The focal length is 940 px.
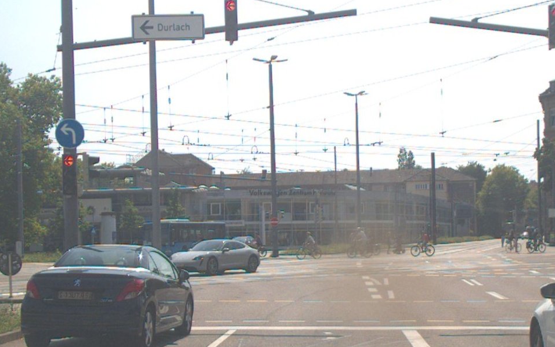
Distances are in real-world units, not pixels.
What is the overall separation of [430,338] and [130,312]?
504 centimetres

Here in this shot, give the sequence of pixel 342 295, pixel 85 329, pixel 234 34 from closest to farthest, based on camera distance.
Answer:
1. pixel 85 329
2. pixel 234 34
3. pixel 342 295

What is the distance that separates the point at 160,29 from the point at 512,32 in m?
7.48

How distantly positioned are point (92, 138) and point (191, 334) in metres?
6.19

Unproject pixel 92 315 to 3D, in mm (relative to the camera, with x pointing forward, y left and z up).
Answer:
(11999, 2395, -1751)

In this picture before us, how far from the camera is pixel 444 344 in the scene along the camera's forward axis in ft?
44.7

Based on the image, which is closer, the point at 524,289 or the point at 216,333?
the point at 216,333

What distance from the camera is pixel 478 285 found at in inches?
1179

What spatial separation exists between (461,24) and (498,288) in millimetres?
10849

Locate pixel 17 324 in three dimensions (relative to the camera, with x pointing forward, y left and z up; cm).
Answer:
(1440, 403, -223)

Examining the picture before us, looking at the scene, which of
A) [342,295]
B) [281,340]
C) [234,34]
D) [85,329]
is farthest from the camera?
[342,295]

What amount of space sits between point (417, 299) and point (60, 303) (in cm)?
1378

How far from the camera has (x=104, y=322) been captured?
11926 millimetres

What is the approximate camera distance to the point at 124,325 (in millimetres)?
11957

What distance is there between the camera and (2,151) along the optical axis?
79.8 m

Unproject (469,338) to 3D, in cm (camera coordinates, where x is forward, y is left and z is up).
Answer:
(1447, -298, -245)

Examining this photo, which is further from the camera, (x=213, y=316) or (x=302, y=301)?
(x=302, y=301)

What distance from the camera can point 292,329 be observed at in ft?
52.0

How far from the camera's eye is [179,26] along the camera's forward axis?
19690mm

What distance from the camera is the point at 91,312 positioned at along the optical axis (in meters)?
11.9

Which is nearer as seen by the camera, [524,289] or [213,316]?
[213,316]

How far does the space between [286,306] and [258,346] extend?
7899 mm

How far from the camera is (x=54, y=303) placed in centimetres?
1194
